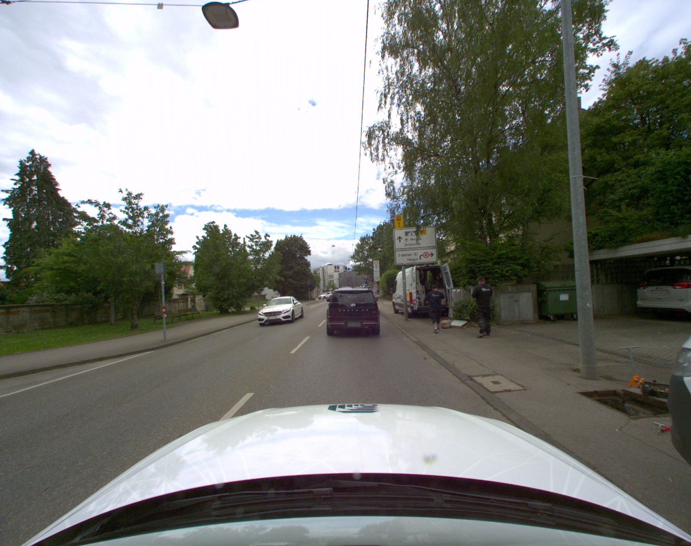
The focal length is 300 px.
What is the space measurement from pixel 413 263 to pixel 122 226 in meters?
13.3

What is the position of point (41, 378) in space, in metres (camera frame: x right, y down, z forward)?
(-6.77, 2.33, 6.73)

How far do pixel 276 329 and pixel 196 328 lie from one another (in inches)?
212

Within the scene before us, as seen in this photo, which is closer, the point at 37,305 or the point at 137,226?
the point at 137,226

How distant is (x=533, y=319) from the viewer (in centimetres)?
1099

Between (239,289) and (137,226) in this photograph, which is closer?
(137,226)

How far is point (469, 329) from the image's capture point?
10.3 m

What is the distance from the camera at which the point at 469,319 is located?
11285mm

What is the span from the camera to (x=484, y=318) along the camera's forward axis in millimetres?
8980

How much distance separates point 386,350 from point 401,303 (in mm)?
9369

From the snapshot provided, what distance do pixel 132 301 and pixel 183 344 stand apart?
5.57 m

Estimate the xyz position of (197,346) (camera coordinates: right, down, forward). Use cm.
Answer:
(-496, 244, 1013)

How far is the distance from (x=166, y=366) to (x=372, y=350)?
4878 mm

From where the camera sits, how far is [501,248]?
36.2 ft

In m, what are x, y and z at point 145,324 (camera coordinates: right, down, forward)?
(-11.95, 3.04, 18.18)

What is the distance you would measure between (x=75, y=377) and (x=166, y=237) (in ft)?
29.1

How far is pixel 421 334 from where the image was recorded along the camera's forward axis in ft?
33.2

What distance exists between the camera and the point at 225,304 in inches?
965

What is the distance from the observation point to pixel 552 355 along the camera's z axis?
6.10m

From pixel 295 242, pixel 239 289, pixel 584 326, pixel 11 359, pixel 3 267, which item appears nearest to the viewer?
pixel 584 326

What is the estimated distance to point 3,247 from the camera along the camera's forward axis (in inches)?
1402

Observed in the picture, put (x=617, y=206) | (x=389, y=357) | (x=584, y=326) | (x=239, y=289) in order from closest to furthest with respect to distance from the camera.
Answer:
(x=584, y=326) < (x=389, y=357) < (x=617, y=206) < (x=239, y=289)

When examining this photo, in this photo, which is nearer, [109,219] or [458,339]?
[458,339]
